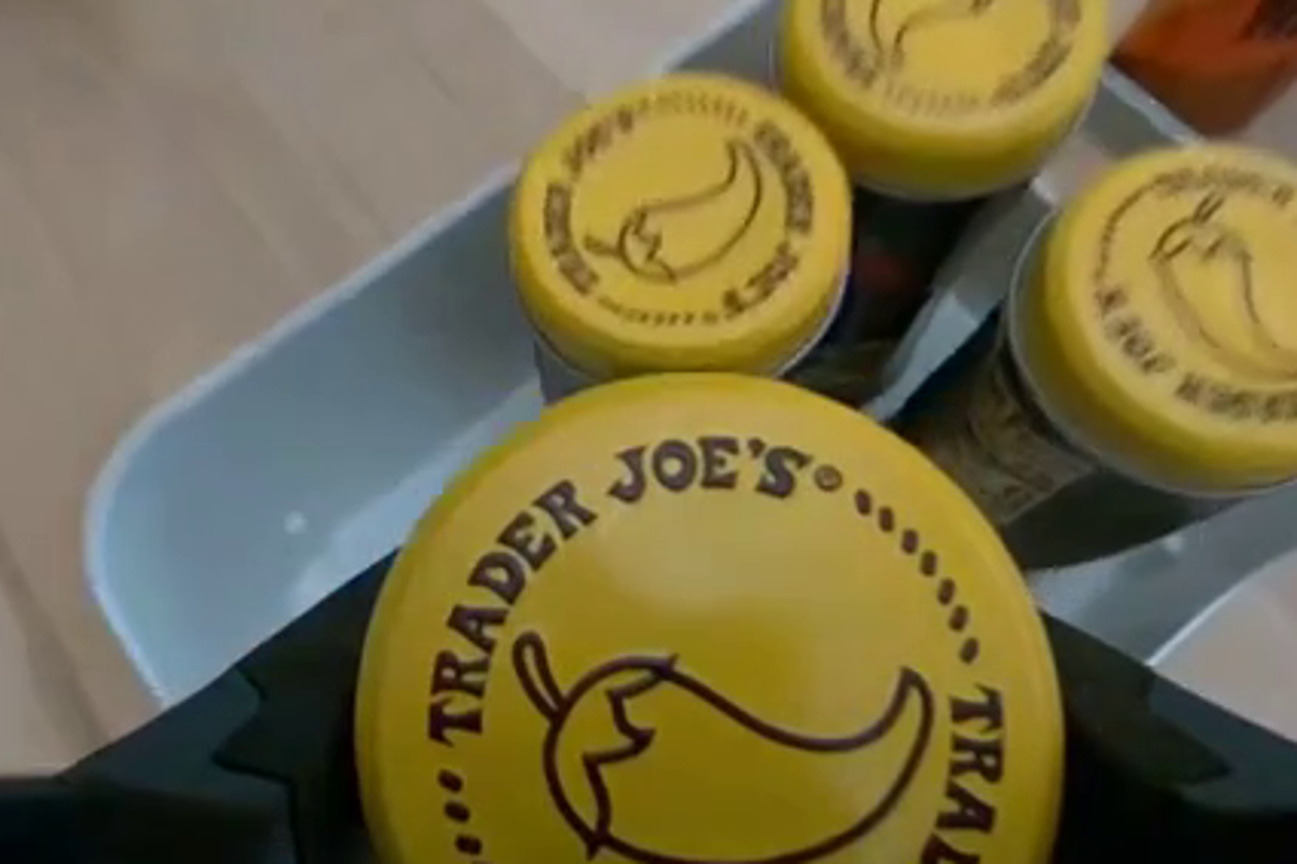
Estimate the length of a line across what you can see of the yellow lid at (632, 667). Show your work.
True size ≈ 4.6 cm
Edges: (364, 667), (1051, 667)
Size in pixels = 1051 - 364 = 687 px
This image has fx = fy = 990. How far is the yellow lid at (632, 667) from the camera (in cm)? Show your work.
Depth = focal length * true size / size in pixels = 990 * 4.6 / 687 = 6.6 cm
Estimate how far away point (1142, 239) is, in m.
0.134
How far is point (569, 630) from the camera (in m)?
0.066
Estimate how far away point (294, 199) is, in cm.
27.2
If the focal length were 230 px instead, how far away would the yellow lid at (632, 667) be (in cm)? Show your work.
Depth = focal length * true size / size in pixels = 230 * 4.6 / 687 = 1.5 cm
